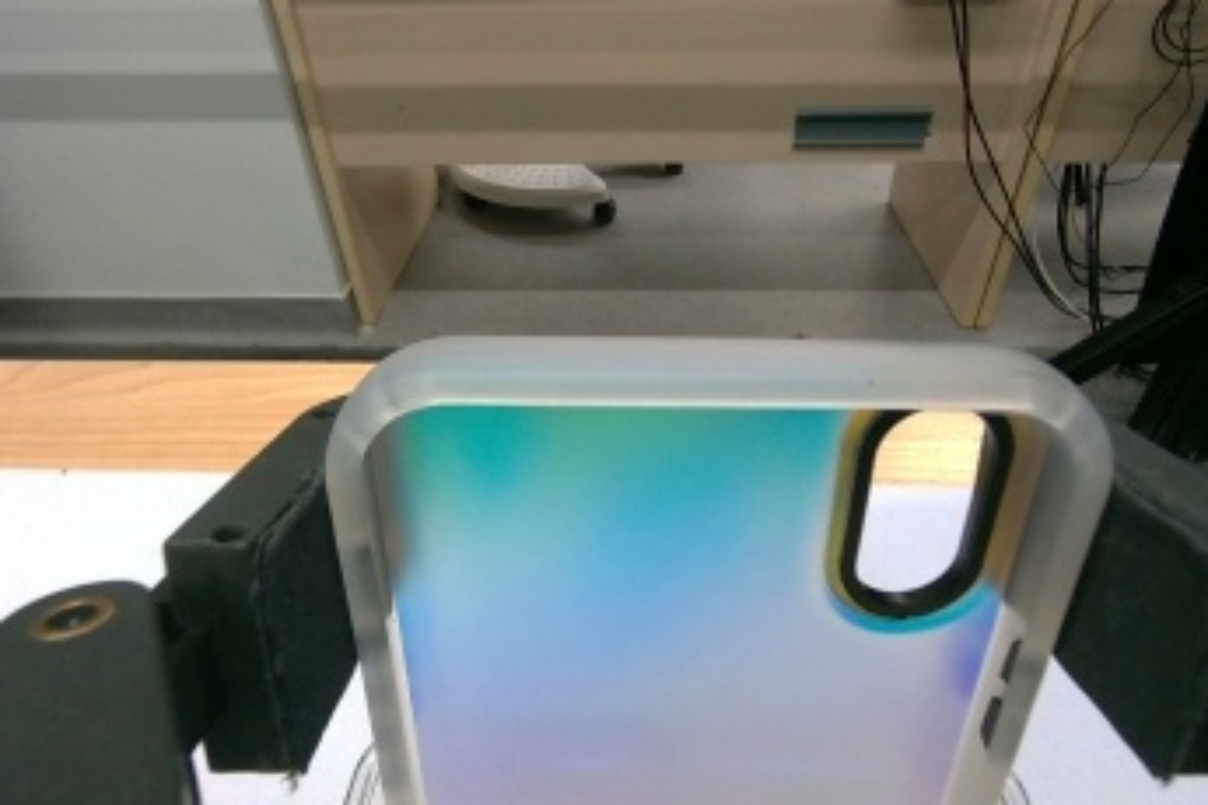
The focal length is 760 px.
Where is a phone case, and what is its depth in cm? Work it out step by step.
Position in the image: (632, 638)
Edges: (344, 572), (1076, 572)
Apparent size = 1076 − 344 = 732 px
Real size ≈ 7.0 cm
Depth = focal length × real size / apparent size = 760 × 7.0 / 732 = 7.3 cm
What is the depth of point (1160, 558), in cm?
6.6
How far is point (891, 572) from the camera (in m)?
0.230
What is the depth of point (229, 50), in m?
1.180
